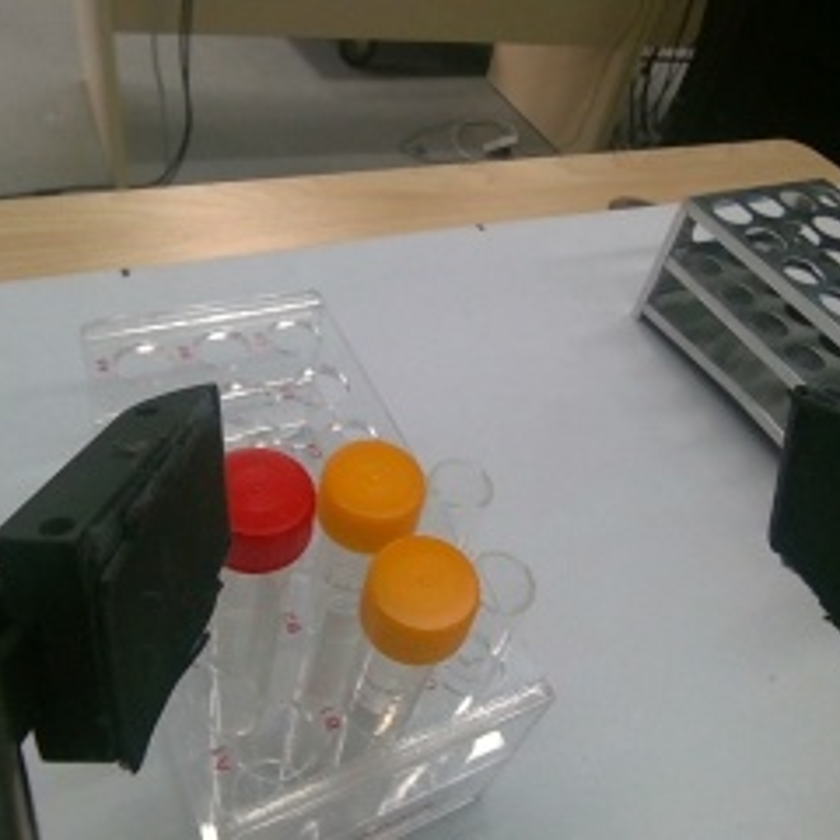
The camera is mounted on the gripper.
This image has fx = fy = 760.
In reality, the orange cap @ 421,589 is 1.9 centimetres wide.
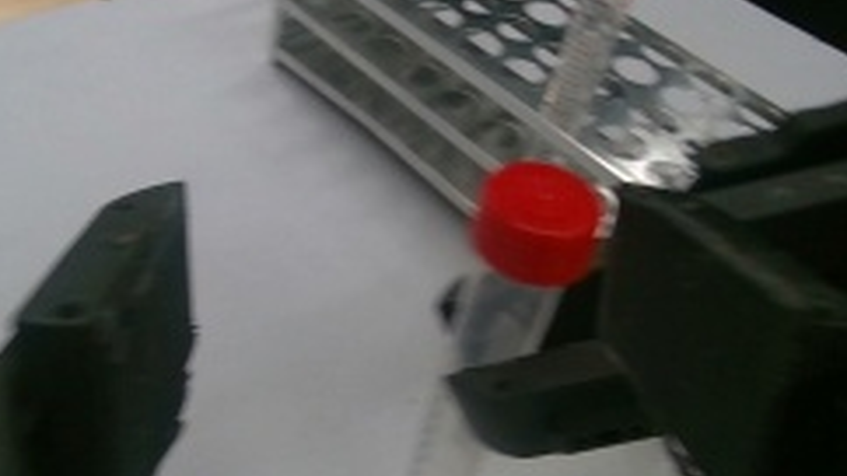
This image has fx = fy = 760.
In reality, the red cap @ 537,222 is 1.9 centimetres wide.
